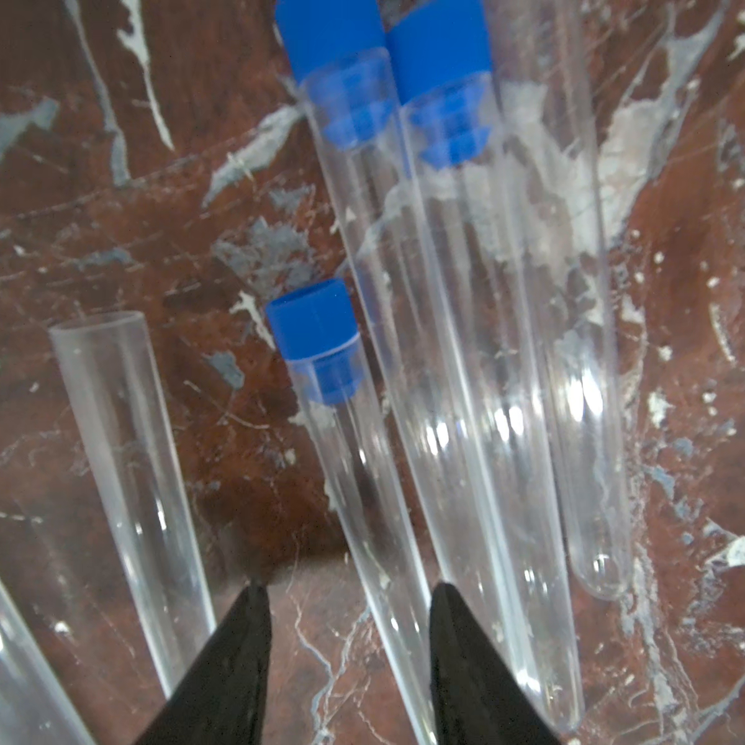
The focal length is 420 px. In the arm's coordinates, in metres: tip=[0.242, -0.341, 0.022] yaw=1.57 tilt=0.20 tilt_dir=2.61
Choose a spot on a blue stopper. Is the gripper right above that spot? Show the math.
Blue stopper: pixel (310, 316)
Spot straight below the gripper: (344, 571)
Offset right in the picture ≈ -0.006 m
Offset up in the picture ≈ 0.063 m
Picture right, in the arm's axes = (cos(yaw), sin(yaw)) = (cos(1.57), sin(1.57)) = (0.001, 1.000)
Picture up, in the arm's axes = (-sin(yaw), cos(yaw)) = (-1.000, 0.001)
Move = offset right × picture right + offset up × picture up = -0.006 × (0.001, 1.000) + 0.063 × (-1.000, 0.001) = (-0.063, -0.006) m
Goal = tip + move = (0.242, -0.341) + (-0.063, -0.006) = (0.179, -0.347) m
Distance to move = √((-0.063)² + (-0.006)²) = 0.063 m
Lined up (within 0.02 m)? 0.063 ≥ 0.02, so no
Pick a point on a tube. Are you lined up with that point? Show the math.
Tube: pixel (103, 345)
Spot straight below the gripper: (344, 571)
Offset right in the picture ≈ -0.048 m
Offset up in the picture ≈ 0.057 m
Picture right, in the arm's axes = (cos(yaw), sin(yaw)) = (cos(1.57), sin(1.57)) = (0.001, 1.000)
Picture up, in the arm's axes = (-sin(yaw), cos(yaw)) = (-1.000, 0.001)
Move = offset right × picture right + offset up × picture up = -0.048 × (0.001, 1.000) + 0.057 × (-1.000, 0.001) = (-0.057, -0.048) m
Goal = tip + move = (0.242, -0.341) + (-0.057, -0.048) = (0.185, -0.389) m
Distance to move = √((-0.057)² + (-0.048)²) = 0.075 m
Lined up (within 0.02 m)? 0.075 ≥ 0.02, so no
